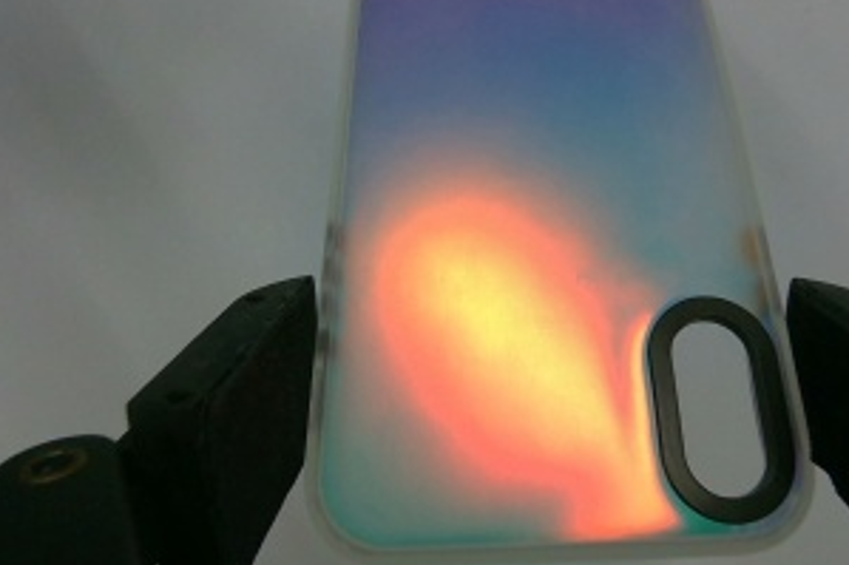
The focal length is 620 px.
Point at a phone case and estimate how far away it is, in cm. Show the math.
Pixel: (543, 225)
Edges: (327, 244), (762, 244)
Span in the image = 762 − 327 = 435 px
Actual span ≈ 6.3 cm
Distance = focal length × actual span ÷ span in the image = 620 × 6.3 ÷ 435 = 9.0 cm
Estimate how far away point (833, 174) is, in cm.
23.8
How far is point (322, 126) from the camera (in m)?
0.225
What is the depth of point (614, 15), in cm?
10.7
